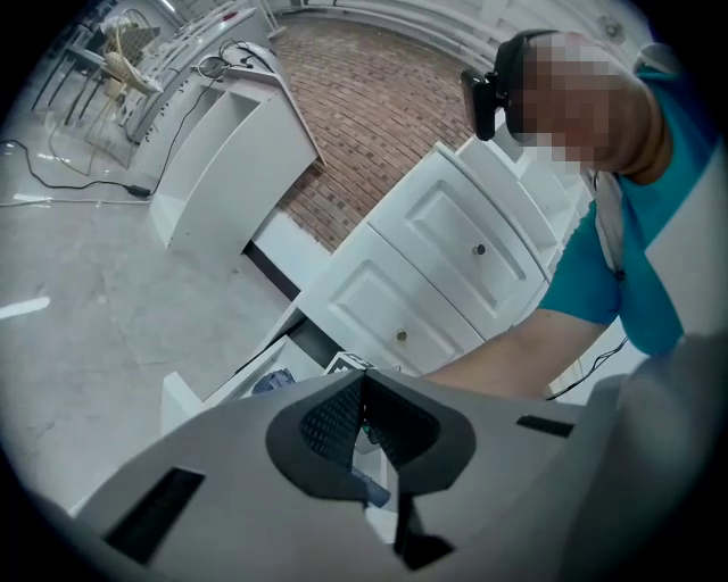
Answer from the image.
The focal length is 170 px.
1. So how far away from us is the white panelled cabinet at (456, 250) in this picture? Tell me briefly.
About 30.4 cm.
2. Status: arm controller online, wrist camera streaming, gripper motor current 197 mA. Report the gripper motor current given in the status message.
197 mA
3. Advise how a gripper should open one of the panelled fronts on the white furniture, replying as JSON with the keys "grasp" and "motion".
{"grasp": "close the jaws gently around the small round knob", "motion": "pull slowly outward and stop if it resists"}
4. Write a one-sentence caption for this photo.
A person wearing a head-mounted device reaches in among white furniture, seen in a fisheye view from a gripper.
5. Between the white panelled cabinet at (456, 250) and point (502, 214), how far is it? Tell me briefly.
Close to 13.9 cm.
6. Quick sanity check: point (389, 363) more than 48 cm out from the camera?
no
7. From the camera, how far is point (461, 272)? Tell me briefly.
30.8 cm, roughly.
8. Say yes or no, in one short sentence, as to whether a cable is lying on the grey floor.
Yes, a dark cable runs across the grey floor.
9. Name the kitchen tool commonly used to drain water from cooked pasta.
A colander
